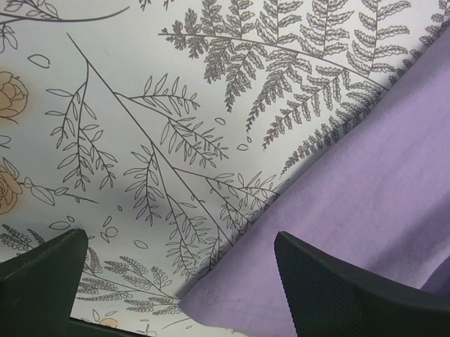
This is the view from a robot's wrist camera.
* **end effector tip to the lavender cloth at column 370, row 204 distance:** 111 mm
